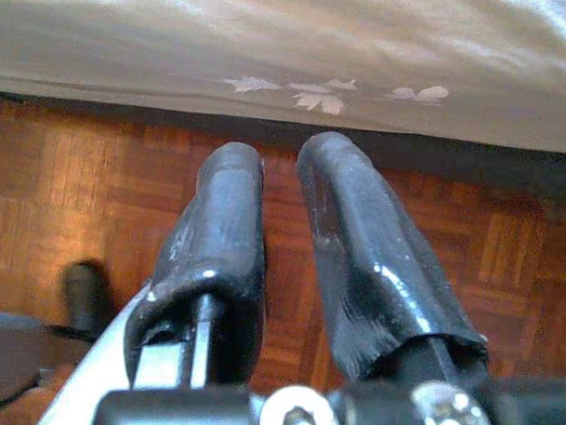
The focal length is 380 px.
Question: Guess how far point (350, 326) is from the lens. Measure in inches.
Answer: 3 in.

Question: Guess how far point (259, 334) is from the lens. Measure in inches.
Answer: 3 in.

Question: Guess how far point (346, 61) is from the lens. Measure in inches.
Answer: 10 in.

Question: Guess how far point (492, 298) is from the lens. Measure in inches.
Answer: 29 in.

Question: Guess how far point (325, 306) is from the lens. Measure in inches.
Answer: 3 in.

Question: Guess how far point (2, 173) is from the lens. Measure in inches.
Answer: 26 in.

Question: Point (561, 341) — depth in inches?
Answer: 29 in.

